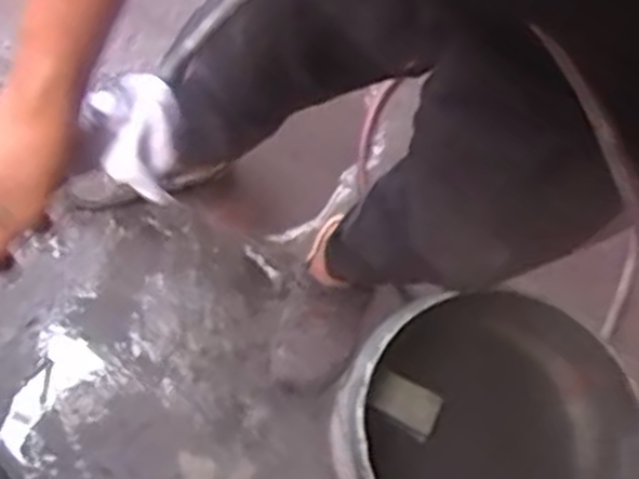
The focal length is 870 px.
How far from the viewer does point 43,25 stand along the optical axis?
39.5cm

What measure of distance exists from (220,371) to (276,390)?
8.4cm

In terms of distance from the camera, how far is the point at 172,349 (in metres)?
1.256

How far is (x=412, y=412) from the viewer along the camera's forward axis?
3.481 feet

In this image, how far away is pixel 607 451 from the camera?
103.7cm

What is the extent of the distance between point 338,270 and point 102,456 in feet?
1.382

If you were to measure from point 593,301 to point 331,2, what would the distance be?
91.0 centimetres

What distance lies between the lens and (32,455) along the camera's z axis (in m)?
1.186

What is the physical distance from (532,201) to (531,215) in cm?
1.7

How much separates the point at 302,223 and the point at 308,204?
31mm

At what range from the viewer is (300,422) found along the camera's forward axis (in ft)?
4.114

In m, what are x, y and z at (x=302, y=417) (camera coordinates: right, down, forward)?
(-0.030, 0.250, 1.255)

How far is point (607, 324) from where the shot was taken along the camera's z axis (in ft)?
4.460

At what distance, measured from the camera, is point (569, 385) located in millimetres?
1038

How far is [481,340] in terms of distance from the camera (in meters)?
1.052

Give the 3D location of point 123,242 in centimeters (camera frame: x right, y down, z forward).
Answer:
(-29.8, 0.5, 129.1)

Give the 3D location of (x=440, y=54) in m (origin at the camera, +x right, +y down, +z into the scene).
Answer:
(0.088, -0.138, 0.657)
